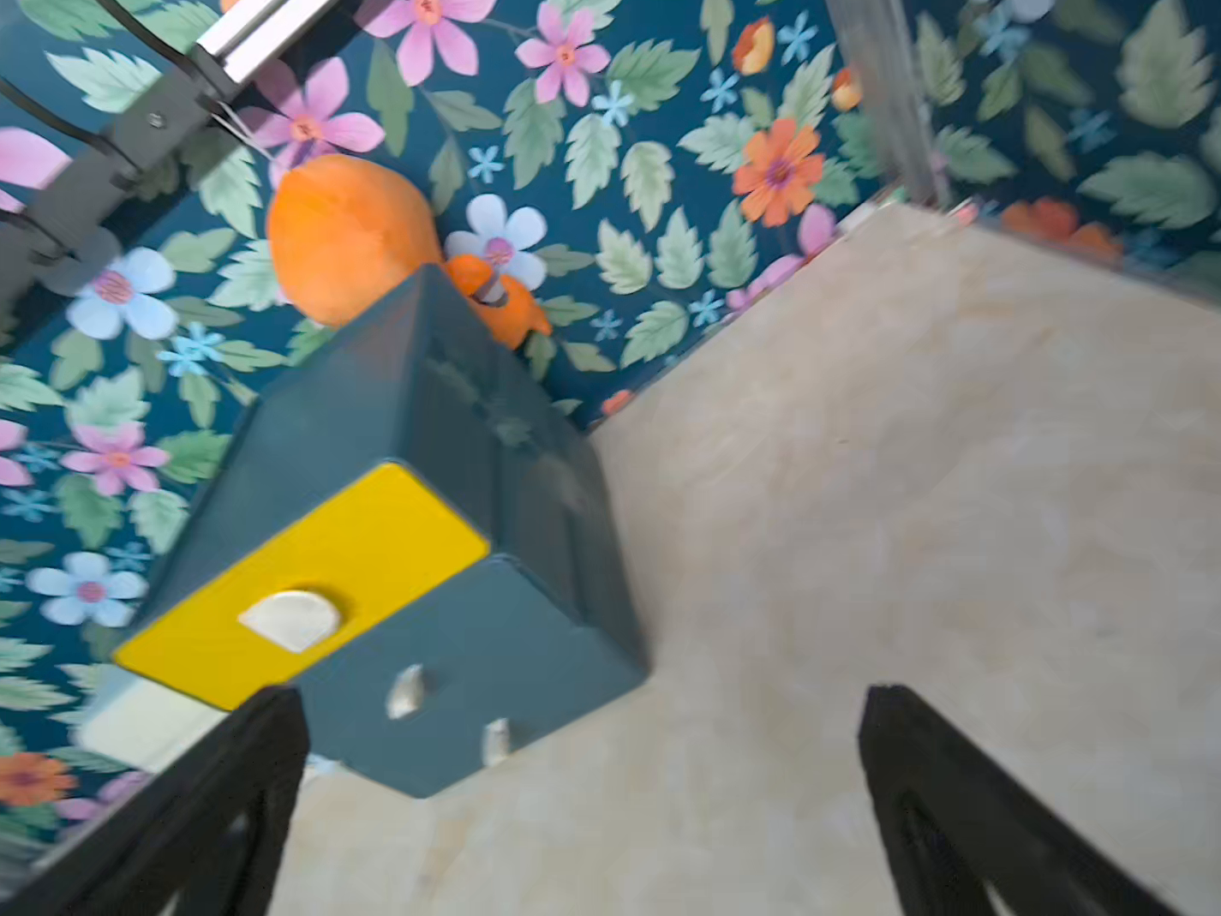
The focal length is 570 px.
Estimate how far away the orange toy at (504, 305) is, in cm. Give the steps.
Physical size ≈ 8.5 cm
Edge pixels: (467, 255), (527, 335)
Size in the image = sqrt((527 - 467)^2 + (335 - 255)^2) = 100 px
Distance from the camera = focal length * physical size / size in the image = 570 * 8.5 / 100 = 48.5 cm
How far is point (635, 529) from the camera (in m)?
0.45
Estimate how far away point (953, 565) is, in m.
0.30
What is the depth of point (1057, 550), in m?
0.28
